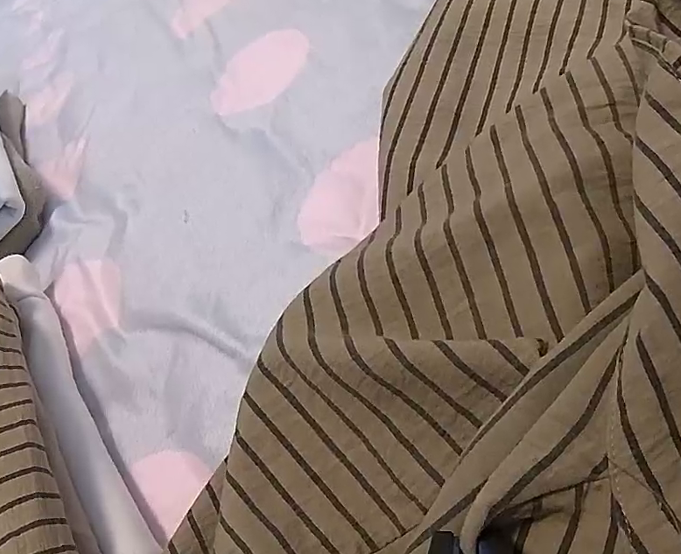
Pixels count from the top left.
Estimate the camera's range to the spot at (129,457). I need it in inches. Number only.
10.4

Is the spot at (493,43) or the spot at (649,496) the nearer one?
spot at (649,496)

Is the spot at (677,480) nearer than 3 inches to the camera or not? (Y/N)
N.

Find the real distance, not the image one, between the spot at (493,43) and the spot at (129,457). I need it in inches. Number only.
9.8

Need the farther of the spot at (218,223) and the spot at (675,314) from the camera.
spot at (218,223)

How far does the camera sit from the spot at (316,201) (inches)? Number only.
11.3

